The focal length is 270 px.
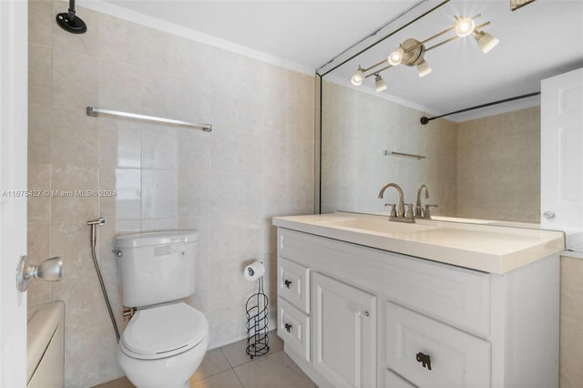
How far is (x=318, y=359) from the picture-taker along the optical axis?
4.68 ft

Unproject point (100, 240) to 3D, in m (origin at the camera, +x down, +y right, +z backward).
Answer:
(0.25, -1.03, -1.46)

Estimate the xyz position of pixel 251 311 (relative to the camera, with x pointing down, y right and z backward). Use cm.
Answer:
(86, -29, -196)

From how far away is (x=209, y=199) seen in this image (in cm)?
178

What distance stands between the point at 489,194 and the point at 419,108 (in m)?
0.62

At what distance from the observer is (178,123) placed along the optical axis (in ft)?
5.33

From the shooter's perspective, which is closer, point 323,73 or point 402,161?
point 402,161

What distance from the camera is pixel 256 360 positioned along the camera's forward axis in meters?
1.70

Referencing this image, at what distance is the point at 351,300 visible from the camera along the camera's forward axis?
123 cm

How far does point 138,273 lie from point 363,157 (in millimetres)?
1579

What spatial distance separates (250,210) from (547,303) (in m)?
1.58

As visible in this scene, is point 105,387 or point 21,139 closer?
point 21,139

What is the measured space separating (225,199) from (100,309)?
91 centimetres

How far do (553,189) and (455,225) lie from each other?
407 mm

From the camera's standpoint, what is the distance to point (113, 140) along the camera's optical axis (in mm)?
1494

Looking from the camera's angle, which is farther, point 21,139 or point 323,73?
point 323,73

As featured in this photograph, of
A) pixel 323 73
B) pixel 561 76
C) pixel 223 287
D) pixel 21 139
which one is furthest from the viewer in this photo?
pixel 323 73

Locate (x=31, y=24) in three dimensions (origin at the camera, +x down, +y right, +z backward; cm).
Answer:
(-82, -125, -130)

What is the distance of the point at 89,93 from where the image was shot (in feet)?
4.72

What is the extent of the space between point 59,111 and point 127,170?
1.34 feet

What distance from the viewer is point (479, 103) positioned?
1344mm

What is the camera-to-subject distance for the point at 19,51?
56 centimetres

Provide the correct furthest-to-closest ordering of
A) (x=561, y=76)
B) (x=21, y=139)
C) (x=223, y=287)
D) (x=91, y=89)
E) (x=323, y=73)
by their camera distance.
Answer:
(x=323, y=73) > (x=223, y=287) > (x=91, y=89) > (x=561, y=76) > (x=21, y=139)
